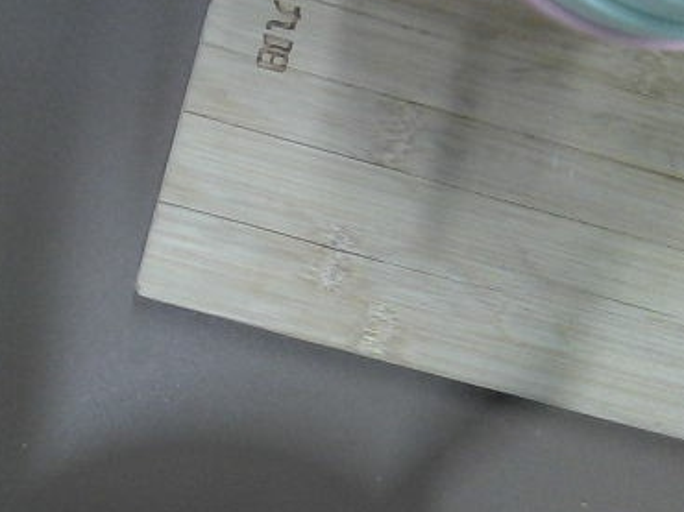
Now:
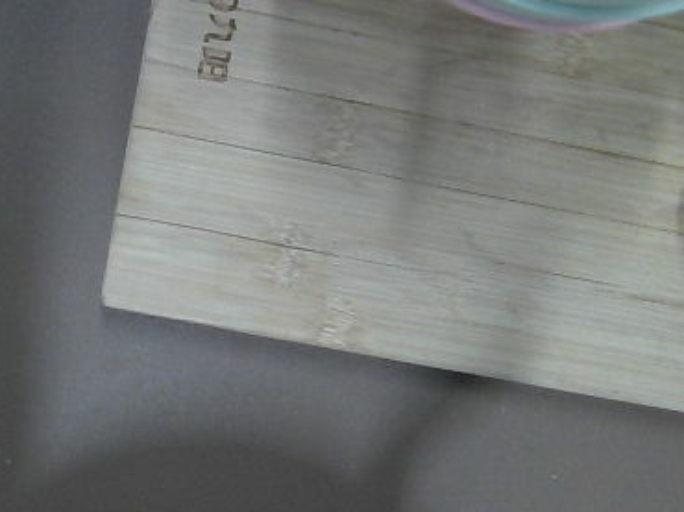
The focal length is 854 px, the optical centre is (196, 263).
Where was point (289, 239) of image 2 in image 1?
[335, 241]
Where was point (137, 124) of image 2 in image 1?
[188, 109]
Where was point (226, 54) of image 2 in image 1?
[288, 43]
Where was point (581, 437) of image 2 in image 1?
[615, 467]
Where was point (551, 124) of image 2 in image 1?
[620, 143]
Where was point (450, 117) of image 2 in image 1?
[515, 127]
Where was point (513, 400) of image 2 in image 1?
[549, 424]
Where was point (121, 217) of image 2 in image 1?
[163, 204]
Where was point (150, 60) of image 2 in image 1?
[208, 43]
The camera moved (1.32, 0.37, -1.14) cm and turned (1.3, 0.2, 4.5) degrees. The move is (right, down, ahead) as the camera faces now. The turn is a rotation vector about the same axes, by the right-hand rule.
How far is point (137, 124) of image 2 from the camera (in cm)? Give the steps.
Same point in image 1: (188, 109)
Lens distortion: small
With the camera's turn undone = (188, 109) rotated by (-1.3, -0.2, -4.5) degrees = (174, 130)
Disparity in x = 174 − 137 = 37 px
Pixels from centre = 174 − 196 = -22 px
Depth = (focal length × move right − pixels from centre × move ahead) / disparity = (854 × 1.32 − (-22) × (-1.14)) / 37 = (1127.28 − 25.08) / 37 = 1102.2 / 37 = 29.8 cm
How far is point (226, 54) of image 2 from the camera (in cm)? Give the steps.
Same point in image 1: (288, 43)
Lens distortion: small
With the camera's turn undone = (288, 43) rotated by (-1.3, -0.2, -4.5) degrees = (268, 57)
Disparity in x = 268 − 226 = 42 px
Pixels from centre = 268 − 196 = 72 px
Depth = (focal length × move right − pixels from centre × move ahead) / disparity = (854 × 1.32 − 72 × (-1.14)) / 42 = (1127.28 − (-82.08)) / 42 = 1209.36 / 42 = 28.8 cm
